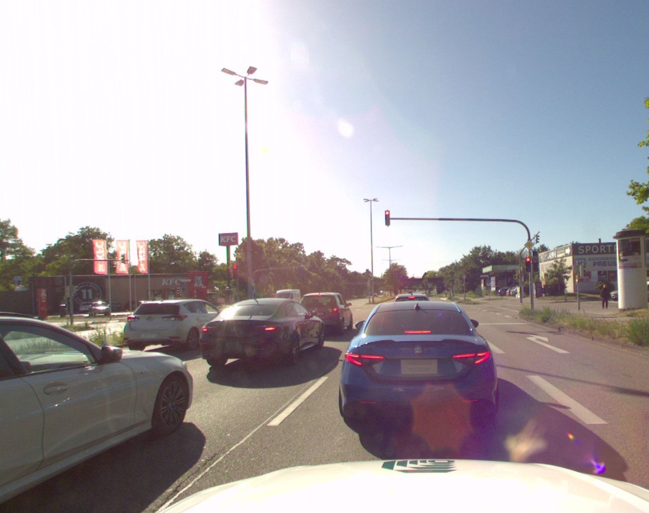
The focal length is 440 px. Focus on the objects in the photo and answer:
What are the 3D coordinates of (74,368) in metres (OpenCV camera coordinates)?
(-2.00, 0.93, 4.10)

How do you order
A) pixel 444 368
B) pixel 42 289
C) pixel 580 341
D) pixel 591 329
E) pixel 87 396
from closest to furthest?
pixel 87 396 < pixel 444 368 < pixel 580 341 < pixel 591 329 < pixel 42 289

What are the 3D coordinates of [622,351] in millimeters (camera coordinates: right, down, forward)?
(7414, 2298, 9736)

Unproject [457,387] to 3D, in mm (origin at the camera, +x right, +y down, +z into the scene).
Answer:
(1377, 1315, 4312)

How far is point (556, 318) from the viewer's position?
17.9 m

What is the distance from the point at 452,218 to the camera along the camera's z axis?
947 inches

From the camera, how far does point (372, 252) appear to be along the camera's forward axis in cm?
6179

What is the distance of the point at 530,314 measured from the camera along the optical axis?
20.8 meters

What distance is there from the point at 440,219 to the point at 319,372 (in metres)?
17.5

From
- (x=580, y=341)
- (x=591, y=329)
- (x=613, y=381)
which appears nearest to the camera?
(x=613, y=381)

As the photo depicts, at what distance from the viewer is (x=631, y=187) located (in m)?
22.6

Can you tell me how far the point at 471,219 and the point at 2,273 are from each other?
94419 mm

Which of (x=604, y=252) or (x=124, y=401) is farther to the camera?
(x=604, y=252)

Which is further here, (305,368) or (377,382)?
(305,368)

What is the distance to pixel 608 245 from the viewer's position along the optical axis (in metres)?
49.0

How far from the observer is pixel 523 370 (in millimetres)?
7811

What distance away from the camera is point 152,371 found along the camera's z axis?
498 centimetres

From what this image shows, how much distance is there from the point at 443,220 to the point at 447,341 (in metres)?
20.6

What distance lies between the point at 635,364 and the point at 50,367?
9.45 m

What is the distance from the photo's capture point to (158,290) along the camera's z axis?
79428 mm

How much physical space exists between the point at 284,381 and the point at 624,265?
19651 millimetres

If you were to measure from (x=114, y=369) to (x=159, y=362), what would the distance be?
0.71m

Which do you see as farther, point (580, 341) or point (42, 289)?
point (42, 289)
